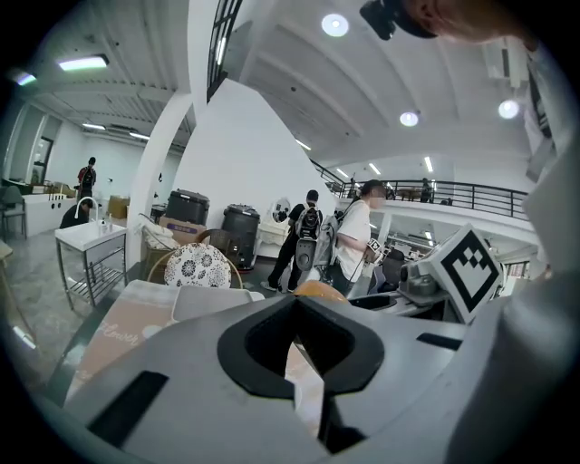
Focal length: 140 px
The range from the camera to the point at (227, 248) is 1.7 metres.
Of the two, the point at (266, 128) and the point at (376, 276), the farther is the point at (266, 128).
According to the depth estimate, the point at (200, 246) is 0.8 metres from the camera.
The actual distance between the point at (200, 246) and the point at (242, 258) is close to 1.3 metres.
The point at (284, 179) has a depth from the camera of 2.9 metres.
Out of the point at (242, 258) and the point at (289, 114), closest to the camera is the point at (242, 258).
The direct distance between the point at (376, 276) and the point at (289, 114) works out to 6.9 metres.
